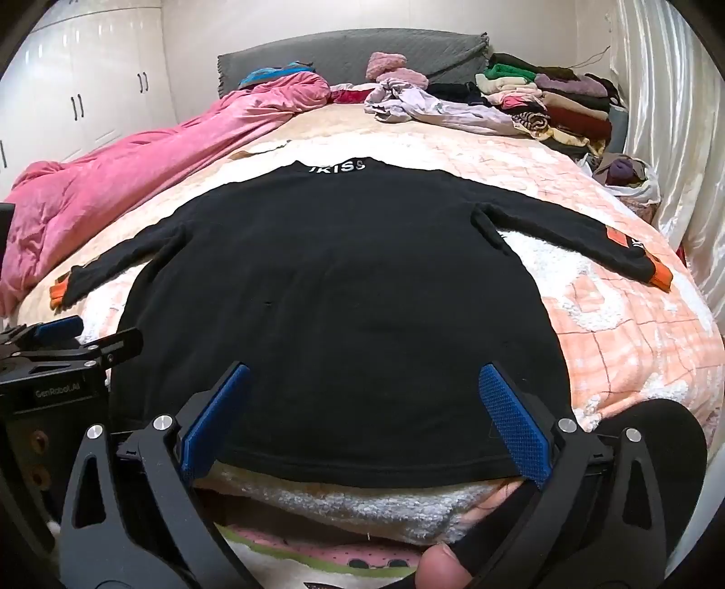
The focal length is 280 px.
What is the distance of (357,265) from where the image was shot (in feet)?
0.82

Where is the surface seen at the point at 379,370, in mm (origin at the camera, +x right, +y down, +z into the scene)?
(12, 55, 182)

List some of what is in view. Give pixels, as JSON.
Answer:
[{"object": "orange cuff", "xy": [659, 276]}, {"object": "blanket", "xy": [625, 344]}]

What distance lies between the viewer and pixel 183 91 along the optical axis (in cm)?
183.4

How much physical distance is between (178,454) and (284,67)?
231.5 centimetres

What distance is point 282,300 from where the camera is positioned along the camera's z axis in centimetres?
22.6

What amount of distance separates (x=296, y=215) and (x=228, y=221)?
94mm

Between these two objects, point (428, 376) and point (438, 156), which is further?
point (438, 156)

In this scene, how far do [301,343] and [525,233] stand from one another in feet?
0.90

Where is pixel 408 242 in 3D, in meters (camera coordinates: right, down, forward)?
(0.047, -0.047, 0.277)

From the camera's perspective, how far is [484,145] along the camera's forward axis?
0.63 meters

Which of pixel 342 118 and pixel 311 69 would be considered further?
pixel 311 69

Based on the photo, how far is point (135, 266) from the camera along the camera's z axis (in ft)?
0.96

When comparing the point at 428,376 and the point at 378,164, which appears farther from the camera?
the point at 378,164

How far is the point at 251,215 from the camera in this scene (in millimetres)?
339

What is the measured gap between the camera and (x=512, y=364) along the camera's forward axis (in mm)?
170

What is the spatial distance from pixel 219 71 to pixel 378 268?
2616 millimetres

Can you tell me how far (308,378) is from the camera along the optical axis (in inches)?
7.15
